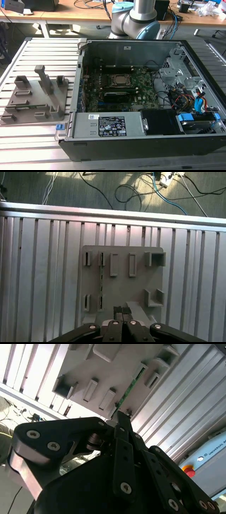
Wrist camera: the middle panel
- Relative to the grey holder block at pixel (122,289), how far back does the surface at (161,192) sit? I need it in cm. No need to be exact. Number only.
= 84
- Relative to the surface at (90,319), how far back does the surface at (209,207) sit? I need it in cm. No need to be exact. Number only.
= 87
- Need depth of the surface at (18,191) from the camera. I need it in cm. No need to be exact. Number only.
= 118
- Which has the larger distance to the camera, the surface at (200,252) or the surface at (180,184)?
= surface at (180,184)
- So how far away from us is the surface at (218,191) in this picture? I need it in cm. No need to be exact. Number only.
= 121
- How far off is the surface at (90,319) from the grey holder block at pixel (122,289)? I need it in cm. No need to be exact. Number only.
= 10
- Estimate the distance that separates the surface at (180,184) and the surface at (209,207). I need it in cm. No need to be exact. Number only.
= 32
